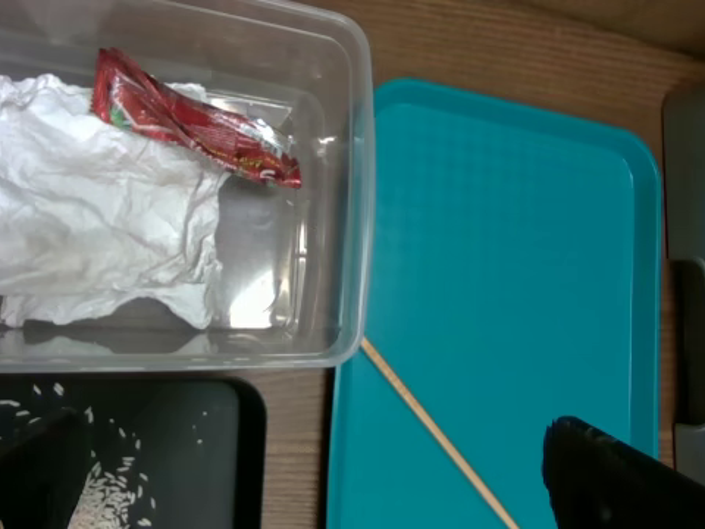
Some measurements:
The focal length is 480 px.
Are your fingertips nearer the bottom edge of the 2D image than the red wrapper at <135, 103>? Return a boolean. true
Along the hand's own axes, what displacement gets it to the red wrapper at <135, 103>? 10.9 cm left, 3.5 cm up and 22.5 cm forward
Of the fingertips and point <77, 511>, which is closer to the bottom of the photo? point <77, 511>
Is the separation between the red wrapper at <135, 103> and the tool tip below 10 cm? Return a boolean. false
